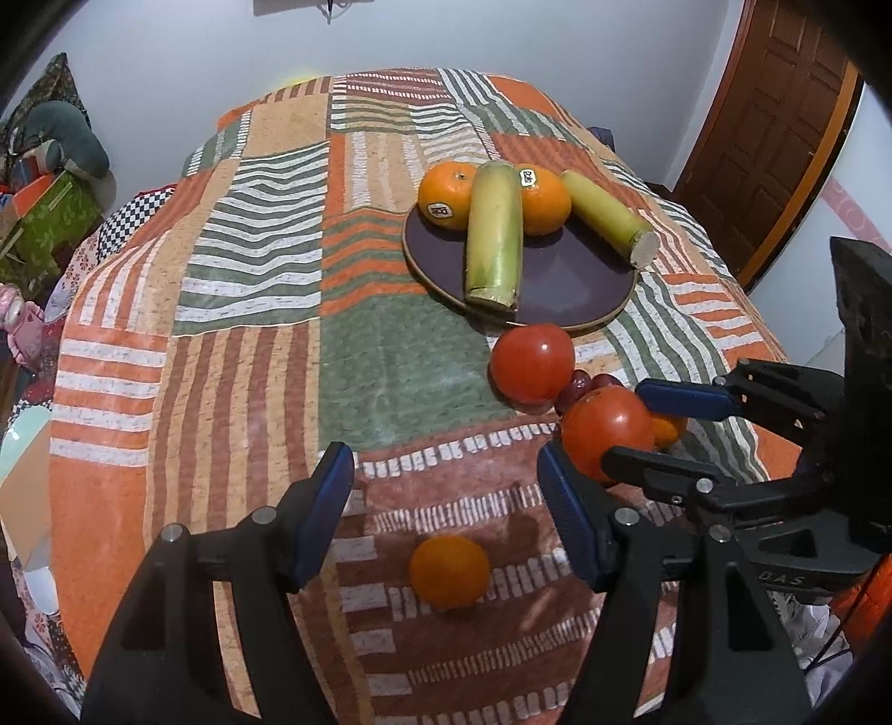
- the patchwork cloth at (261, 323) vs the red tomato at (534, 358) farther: patchwork cloth
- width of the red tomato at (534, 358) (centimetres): 4.6
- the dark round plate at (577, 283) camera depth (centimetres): 25.1
